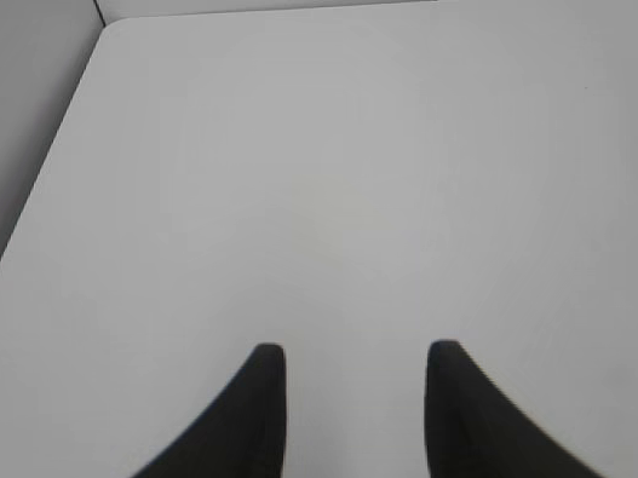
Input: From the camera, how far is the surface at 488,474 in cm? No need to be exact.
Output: 8 cm
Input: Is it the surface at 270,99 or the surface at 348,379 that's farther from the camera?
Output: the surface at 270,99
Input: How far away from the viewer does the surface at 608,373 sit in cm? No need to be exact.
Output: 38 cm
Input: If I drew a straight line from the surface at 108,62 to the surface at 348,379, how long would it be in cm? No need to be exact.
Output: 47 cm
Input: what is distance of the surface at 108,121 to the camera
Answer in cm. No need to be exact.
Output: 59 cm
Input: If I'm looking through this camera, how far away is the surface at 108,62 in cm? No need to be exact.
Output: 66 cm
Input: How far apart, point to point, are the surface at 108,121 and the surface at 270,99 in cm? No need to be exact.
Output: 16 cm
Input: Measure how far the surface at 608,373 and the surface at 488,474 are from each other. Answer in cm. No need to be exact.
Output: 34 cm
